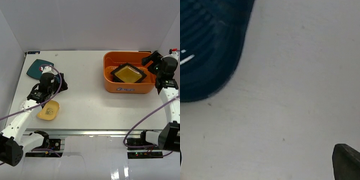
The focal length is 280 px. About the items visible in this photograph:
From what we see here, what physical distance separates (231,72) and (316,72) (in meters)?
0.114

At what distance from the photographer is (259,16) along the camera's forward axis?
0.332 m

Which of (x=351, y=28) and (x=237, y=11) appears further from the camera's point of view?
(x=351, y=28)

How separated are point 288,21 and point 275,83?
78mm

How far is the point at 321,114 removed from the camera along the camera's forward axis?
1.132ft

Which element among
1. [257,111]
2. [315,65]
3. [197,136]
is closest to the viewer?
[197,136]

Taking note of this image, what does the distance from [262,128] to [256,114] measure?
17 mm

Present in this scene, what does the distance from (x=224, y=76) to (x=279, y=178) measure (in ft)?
0.444

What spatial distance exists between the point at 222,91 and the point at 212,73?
0.030 m

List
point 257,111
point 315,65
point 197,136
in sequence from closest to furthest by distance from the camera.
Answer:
point 197,136 < point 257,111 < point 315,65

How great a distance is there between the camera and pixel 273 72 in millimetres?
331

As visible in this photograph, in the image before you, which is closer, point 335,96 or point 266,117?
point 266,117

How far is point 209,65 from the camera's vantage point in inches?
11.30

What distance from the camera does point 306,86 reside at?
0.343 m

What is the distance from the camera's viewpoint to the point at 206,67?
0.937 ft

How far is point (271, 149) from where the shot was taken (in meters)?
0.321

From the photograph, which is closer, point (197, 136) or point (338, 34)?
point (197, 136)

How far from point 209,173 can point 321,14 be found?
233mm

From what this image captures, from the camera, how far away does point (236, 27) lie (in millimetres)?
299

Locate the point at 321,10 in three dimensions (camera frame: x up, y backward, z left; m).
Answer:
(0.097, -0.359, -0.063)

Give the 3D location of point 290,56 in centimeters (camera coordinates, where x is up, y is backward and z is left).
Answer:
(3.9, -34.0, -2.4)

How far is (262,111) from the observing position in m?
0.322

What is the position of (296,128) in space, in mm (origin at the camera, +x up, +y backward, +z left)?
(-46, -333, -32)
